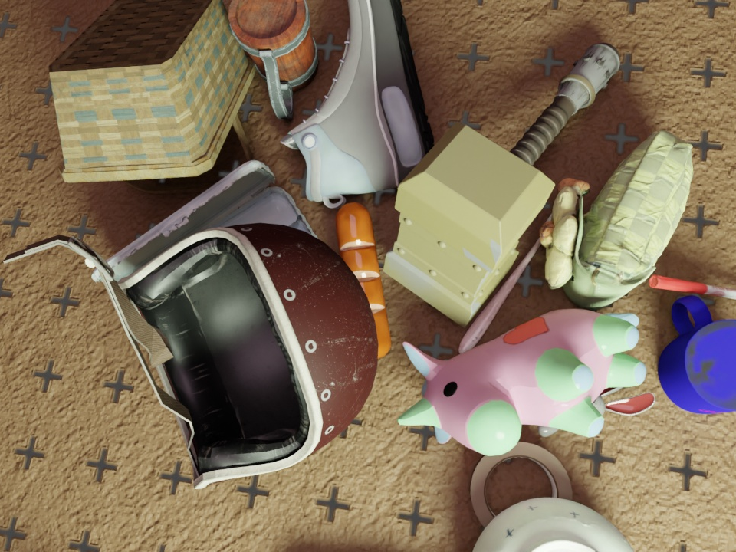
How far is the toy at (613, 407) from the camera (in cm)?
67.9
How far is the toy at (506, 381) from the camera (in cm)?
65.9
